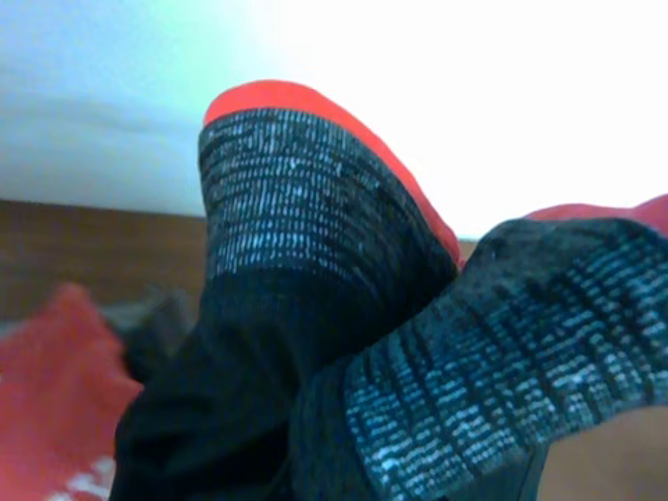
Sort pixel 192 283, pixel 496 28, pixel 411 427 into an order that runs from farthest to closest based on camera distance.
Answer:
1. pixel 192 283
2. pixel 496 28
3. pixel 411 427

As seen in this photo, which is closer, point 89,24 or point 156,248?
point 89,24

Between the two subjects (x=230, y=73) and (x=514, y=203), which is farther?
(x=514, y=203)

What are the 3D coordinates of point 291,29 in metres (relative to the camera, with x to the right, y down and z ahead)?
(-0.031, -0.165, 0.339)

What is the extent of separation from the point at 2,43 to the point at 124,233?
0.650ft

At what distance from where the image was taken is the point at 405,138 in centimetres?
41.3

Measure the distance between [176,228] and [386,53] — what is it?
0.296 m

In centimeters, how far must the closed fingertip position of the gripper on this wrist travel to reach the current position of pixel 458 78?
33.4

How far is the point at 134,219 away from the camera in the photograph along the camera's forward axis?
0.509 metres

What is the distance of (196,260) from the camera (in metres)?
0.488

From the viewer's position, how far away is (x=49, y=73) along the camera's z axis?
1.250 feet

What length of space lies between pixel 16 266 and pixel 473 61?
46.9 cm

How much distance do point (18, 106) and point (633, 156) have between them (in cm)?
56.6

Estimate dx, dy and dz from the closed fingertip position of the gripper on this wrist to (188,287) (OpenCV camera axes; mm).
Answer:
(-152, 4, 374)

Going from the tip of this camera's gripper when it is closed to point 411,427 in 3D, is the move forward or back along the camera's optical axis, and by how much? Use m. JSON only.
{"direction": "back", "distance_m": 0.032}

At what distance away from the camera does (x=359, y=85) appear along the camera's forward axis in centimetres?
37.3

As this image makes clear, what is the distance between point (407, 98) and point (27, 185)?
40.3cm

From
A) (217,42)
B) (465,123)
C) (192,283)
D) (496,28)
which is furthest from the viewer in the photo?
(192,283)

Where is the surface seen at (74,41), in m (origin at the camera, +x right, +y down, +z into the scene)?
(-0.199, -0.161, 0.357)

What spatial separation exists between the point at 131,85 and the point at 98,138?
7.8 centimetres

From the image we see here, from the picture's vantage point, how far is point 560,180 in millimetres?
446

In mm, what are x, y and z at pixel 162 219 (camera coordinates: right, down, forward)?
(-190, -35, 514)

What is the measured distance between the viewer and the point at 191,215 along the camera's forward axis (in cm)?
51.9

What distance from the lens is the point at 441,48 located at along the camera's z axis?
13.51 inches

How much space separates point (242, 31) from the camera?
0.342 meters

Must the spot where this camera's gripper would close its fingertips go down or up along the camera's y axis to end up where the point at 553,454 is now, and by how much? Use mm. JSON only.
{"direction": "down", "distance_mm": 155}

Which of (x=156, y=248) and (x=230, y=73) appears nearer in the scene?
(x=230, y=73)
